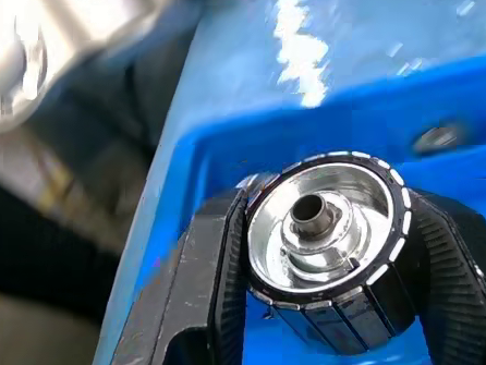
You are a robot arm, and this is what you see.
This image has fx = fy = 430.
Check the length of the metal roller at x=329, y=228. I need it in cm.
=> My estimate is 4.1 centimetres.
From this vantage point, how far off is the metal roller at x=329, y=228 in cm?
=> It's 8.0 centimetres away.
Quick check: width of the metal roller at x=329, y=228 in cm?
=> About 2.9 centimetres, judging by the image.
